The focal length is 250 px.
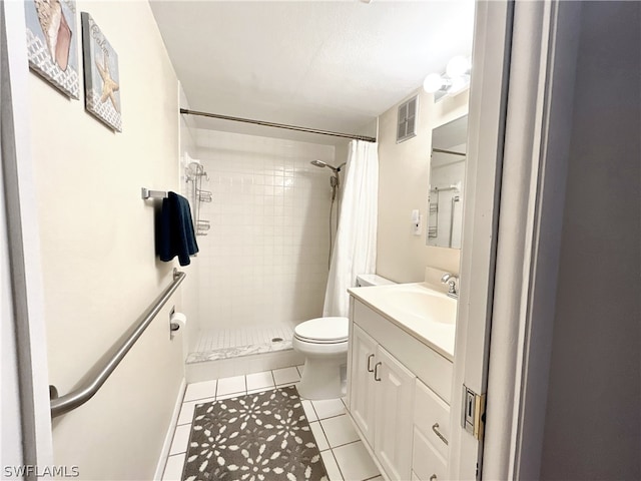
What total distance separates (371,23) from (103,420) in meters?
1.76

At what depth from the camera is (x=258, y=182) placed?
260 centimetres

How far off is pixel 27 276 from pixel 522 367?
2.13 ft

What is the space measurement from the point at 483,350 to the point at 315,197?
2.48 metres

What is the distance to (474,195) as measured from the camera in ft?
1.41

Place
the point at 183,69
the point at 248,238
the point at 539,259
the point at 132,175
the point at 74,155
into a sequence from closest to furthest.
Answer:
1. the point at 539,259
2. the point at 74,155
3. the point at 132,175
4. the point at 183,69
5. the point at 248,238

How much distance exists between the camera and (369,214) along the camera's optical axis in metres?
2.12

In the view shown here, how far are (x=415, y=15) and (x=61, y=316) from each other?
1588 millimetres

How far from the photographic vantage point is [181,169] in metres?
1.77

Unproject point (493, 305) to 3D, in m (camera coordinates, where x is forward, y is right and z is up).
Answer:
(0.40, 0.28, -0.10)

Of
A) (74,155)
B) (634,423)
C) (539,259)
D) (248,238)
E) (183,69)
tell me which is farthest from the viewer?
(248,238)

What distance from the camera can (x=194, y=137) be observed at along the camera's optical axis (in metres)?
2.30

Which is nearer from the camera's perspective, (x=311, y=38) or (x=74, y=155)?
(x=74, y=155)

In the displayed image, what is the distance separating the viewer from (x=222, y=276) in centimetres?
256

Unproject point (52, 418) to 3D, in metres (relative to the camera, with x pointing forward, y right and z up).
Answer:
(0.51, -0.55, -0.36)

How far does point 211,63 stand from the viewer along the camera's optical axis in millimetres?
1444

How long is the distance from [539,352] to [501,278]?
12 centimetres

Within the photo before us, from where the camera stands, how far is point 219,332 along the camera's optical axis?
8.28 ft

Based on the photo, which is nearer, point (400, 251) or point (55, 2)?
point (55, 2)

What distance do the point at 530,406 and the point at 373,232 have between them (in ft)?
5.85

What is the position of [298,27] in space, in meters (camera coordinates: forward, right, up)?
(1.16, -0.10, 0.98)

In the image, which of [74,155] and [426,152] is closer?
[74,155]

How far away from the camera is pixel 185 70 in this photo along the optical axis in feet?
4.99
